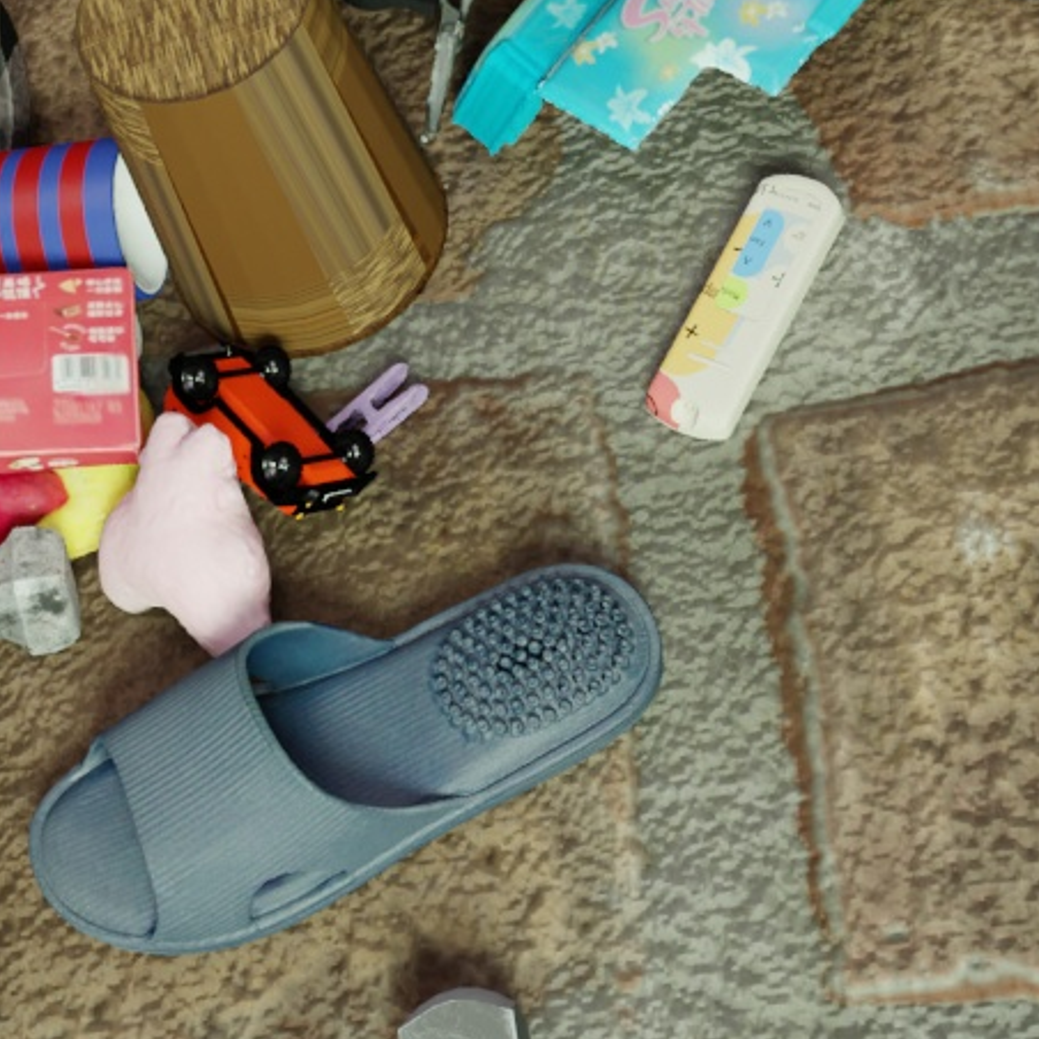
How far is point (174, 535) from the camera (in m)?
0.835
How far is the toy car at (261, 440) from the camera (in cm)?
89.6
